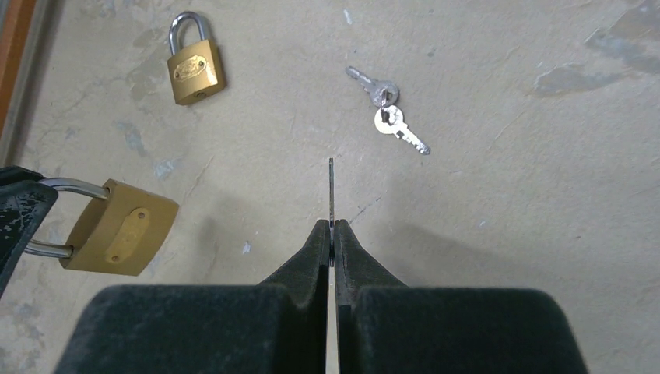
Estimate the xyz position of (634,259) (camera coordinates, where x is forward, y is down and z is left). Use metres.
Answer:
(0.146, 0.029, -0.131)

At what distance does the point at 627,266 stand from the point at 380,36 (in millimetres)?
162

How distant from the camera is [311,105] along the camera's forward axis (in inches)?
7.86

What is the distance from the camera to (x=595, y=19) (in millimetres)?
151

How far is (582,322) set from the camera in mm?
153

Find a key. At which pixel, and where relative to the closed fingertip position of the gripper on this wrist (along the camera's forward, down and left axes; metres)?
[331, 187], offset (0.043, -0.018, 0.001)

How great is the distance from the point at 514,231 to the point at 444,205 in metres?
0.035

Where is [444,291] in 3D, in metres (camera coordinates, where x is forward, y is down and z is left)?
(0.035, 0.010, -0.011)

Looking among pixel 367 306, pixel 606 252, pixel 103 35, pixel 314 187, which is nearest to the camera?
pixel 367 306

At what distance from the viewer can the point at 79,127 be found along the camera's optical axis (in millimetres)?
271

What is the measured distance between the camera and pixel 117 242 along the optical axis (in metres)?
0.172

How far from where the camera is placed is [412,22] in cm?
17.9

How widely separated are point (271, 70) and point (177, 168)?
0.315 feet

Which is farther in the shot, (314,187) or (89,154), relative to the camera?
(89,154)

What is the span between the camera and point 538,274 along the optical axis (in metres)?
0.159

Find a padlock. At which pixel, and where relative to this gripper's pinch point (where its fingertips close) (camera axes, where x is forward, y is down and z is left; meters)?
(121, 228), offset (0.022, 0.003, 0.108)

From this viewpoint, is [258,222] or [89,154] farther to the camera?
[89,154]

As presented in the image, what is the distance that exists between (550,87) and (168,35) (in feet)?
0.783

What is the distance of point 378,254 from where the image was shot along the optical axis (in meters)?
0.186
